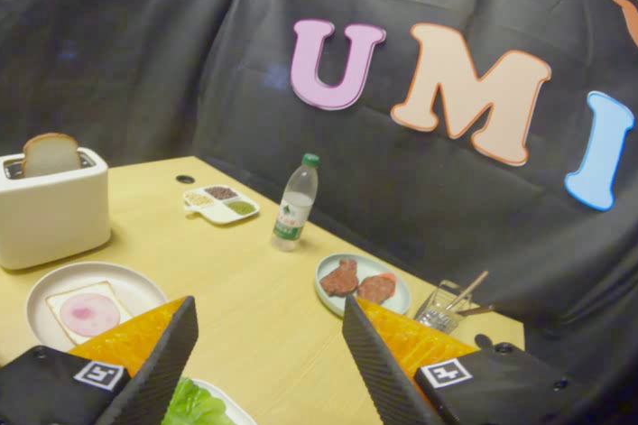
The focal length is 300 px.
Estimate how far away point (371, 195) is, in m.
0.764
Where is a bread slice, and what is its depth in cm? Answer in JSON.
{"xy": [69, 303], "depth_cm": 29.0}
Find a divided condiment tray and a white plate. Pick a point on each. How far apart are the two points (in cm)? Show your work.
Divided condiment tray: pixel (221, 204), depth ≈ 69.9 cm
White plate: pixel (136, 287), depth ≈ 38.2 cm
Offset in the image plane ≈ 14.6 cm
Depth offset = 69.9 - 38.2 = 31.7 cm
Distance = √(offset in the image plane² + depth offset²) = √(14.6² + 31.7²) = 34.9 cm
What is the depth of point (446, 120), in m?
0.596
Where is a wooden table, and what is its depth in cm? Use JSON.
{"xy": [272, 357], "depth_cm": 34.8}
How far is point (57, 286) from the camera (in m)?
0.312
